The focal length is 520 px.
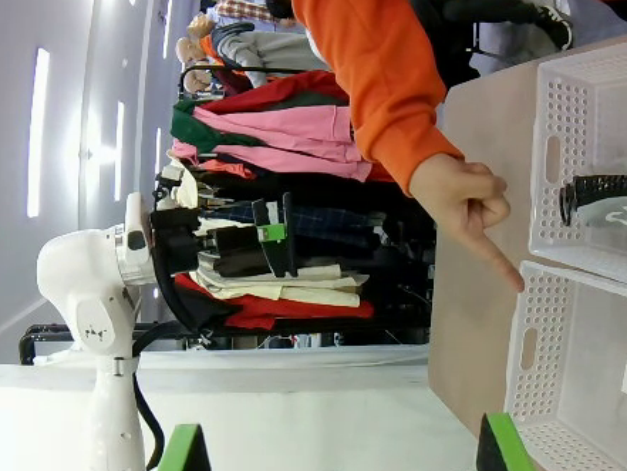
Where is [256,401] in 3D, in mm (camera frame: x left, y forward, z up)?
(212, 1806, -603)

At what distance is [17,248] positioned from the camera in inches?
108.31

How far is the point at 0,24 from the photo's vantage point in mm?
2331

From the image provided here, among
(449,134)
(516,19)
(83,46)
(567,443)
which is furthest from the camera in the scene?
(83,46)

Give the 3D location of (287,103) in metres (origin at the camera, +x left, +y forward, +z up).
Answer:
(0.096, 1.854, 0.486)

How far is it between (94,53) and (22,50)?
1.444m

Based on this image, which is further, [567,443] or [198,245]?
[198,245]

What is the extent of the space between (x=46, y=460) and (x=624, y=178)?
81.55 inches

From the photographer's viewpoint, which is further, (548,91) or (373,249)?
(373,249)

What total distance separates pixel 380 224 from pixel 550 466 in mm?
1648

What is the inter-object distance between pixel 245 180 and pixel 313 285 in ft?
1.641

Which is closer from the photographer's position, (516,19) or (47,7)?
(516,19)

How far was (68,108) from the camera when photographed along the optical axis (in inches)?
141.20

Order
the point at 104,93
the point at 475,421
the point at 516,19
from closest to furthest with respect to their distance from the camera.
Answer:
the point at 475,421 < the point at 516,19 < the point at 104,93

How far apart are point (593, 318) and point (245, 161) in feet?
4.829

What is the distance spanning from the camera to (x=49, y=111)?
10.487 feet

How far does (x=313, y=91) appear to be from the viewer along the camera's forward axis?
1.862 metres

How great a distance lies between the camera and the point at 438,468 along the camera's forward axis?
1.900 metres

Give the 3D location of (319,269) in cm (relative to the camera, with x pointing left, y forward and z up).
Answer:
(-2.2, 204.7, -13.5)

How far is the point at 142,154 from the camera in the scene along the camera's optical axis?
5567 millimetres

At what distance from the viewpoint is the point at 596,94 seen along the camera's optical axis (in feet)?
1.680

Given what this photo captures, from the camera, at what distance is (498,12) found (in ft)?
5.925

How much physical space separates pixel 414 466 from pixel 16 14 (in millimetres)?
3179
